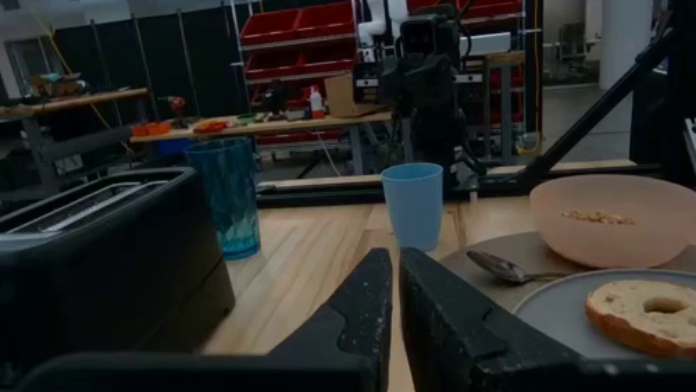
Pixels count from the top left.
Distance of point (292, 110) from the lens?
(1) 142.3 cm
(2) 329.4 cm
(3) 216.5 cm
2
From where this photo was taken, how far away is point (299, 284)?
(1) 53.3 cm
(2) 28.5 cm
1
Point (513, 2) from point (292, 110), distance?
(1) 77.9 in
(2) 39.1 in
1
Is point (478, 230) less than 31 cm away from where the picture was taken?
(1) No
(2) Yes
1
